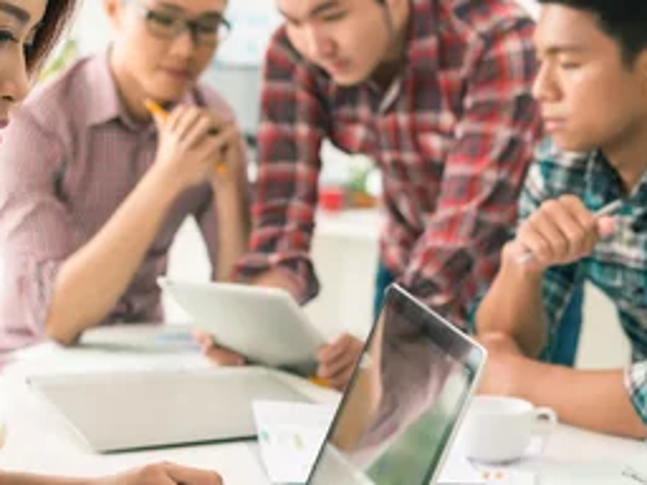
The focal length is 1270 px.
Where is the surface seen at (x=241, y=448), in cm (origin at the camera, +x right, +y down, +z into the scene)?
(-9, 23, 138)

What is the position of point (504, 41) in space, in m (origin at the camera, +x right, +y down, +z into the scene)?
(0.30, -0.34, 2.18)

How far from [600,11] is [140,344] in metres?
0.84

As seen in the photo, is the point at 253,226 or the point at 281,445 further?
the point at 253,226

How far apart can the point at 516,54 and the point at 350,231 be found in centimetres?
142

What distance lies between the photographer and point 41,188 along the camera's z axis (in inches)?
85.3

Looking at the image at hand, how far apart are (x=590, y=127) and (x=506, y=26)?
45 centimetres

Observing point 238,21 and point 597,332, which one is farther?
point 238,21

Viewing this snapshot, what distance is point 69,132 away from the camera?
87.3 inches

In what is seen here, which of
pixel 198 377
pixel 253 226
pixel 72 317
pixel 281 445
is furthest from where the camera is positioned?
pixel 253 226

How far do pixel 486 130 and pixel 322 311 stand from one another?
1745mm

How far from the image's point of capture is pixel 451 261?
2.07 m

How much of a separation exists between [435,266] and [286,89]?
491 mm

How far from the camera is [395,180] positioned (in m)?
2.35

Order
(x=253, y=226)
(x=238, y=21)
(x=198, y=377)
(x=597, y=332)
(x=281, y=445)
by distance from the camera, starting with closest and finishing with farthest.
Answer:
(x=281, y=445) → (x=198, y=377) → (x=253, y=226) → (x=597, y=332) → (x=238, y=21)

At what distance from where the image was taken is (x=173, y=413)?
4.87 feet

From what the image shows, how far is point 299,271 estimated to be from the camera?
2211 millimetres

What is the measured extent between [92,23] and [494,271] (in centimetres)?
270

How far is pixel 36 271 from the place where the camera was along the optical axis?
2064 mm

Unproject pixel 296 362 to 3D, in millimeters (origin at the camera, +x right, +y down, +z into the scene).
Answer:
(-37, 165, 1738)

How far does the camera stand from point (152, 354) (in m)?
1.87

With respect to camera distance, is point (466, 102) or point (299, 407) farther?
point (466, 102)

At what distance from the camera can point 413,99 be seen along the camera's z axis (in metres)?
2.27
